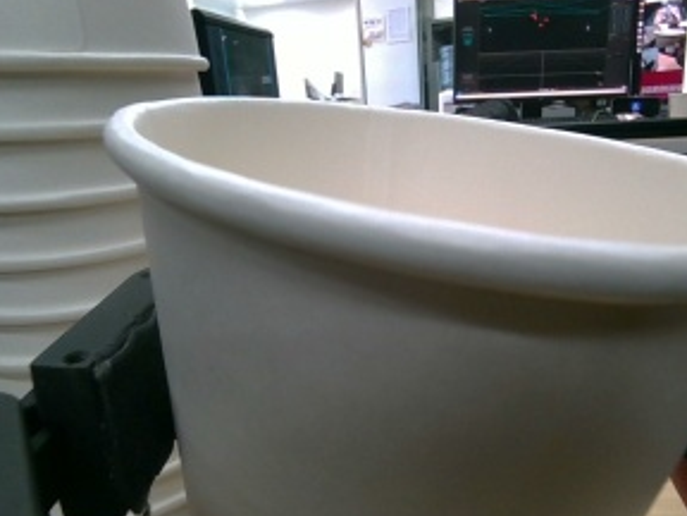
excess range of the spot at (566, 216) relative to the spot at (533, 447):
6.0 centimetres.
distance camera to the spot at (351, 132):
13.4 centimetres.
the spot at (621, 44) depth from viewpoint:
171.8 centimetres.
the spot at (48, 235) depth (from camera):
13.3 centimetres.
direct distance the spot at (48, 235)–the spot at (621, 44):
202.5 centimetres.
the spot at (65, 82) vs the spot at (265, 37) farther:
The spot at (265, 37).
